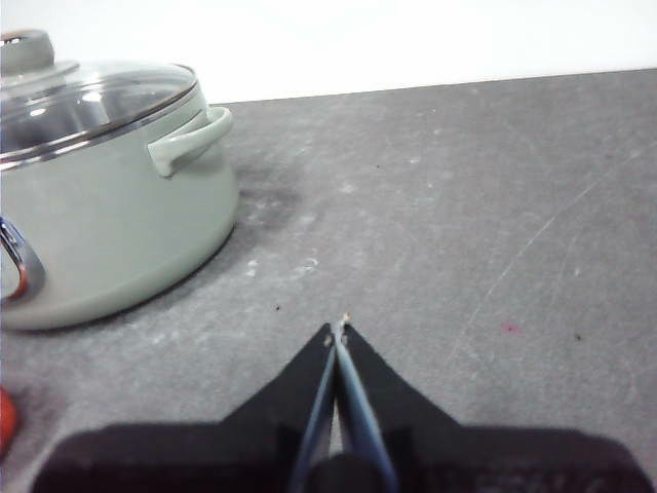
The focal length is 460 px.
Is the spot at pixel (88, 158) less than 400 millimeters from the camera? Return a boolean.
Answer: True
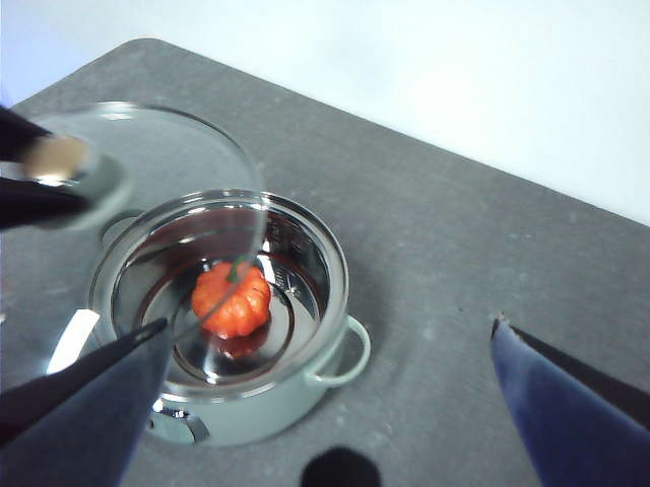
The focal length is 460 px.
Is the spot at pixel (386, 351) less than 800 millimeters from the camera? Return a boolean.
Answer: True
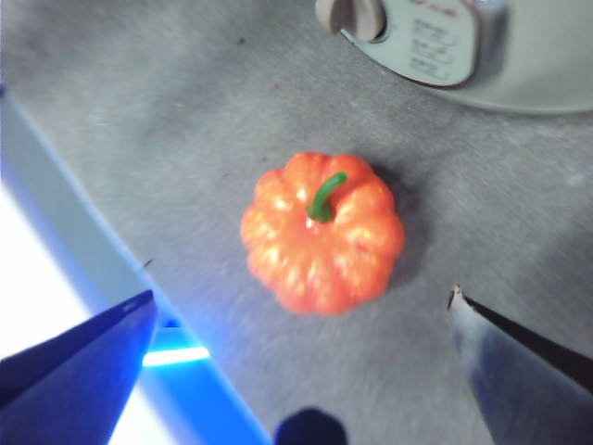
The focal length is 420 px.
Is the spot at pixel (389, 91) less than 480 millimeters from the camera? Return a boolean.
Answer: True
